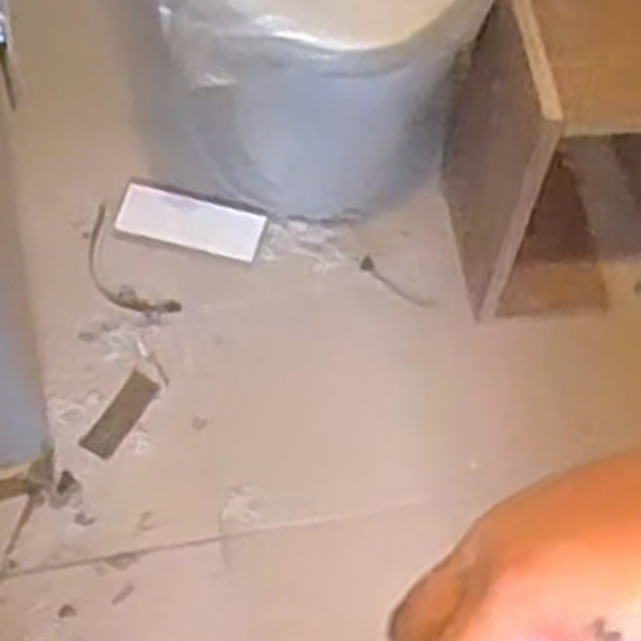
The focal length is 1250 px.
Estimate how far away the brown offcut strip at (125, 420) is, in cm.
147.5
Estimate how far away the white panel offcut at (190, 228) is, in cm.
157.0
